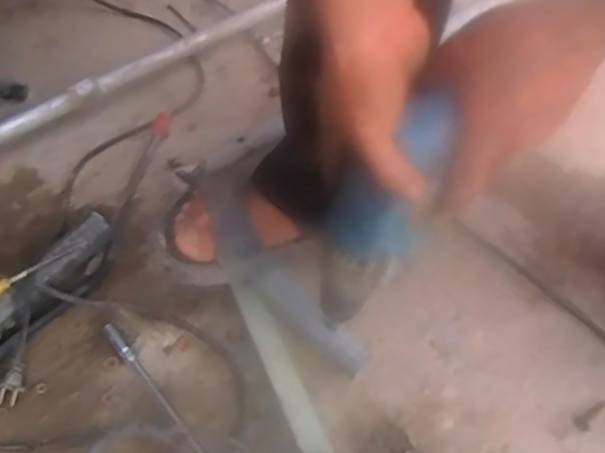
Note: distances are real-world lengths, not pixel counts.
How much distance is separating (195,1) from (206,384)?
683mm

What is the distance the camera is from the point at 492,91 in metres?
0.431

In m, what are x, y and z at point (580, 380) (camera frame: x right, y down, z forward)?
(0.271, 0.152, 0.694)

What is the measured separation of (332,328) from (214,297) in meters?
0.136

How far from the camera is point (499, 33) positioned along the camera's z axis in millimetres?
432

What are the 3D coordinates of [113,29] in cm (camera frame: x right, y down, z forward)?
(-29.6, -30.9, 100.0)

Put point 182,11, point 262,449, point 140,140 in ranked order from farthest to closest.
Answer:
1. point 182,11
2. point 140,140
3. point 262,449

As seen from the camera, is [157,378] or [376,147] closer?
[376,147]

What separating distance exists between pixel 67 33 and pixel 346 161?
0.699 meters

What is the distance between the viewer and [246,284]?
2.119 ft

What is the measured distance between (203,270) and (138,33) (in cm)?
52.8

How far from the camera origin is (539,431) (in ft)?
2.138

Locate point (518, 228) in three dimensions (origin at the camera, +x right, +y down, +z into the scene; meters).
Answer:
(0.253, 0.001, 0.821)

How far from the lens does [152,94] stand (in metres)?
0.930

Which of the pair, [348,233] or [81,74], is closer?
[348,233]

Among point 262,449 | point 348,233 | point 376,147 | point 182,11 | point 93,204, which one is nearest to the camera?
point 376,147

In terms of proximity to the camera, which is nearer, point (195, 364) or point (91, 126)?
point (195, 364)

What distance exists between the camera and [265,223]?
0.660 m

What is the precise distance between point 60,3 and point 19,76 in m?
0.208

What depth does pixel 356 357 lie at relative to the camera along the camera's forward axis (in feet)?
2.069

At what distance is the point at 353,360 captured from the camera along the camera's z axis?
63.0 cm

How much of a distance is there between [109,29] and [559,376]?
78.1 centimetres

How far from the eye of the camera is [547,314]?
2.435 feet
